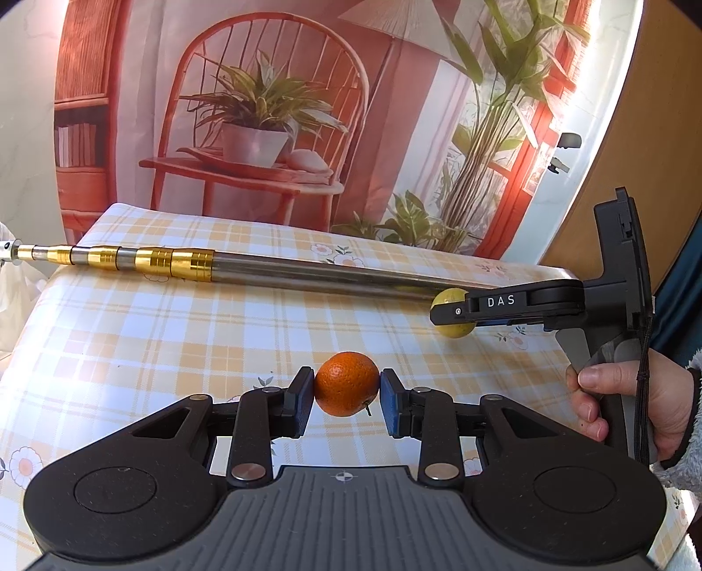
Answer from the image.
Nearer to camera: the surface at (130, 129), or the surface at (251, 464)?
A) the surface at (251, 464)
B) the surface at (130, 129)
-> A
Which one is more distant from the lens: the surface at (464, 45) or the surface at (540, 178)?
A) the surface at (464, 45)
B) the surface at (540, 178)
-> B
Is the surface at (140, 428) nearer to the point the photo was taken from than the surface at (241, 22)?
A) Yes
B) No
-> A
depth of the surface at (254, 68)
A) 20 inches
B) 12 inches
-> A
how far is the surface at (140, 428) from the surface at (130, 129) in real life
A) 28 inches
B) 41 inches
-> A
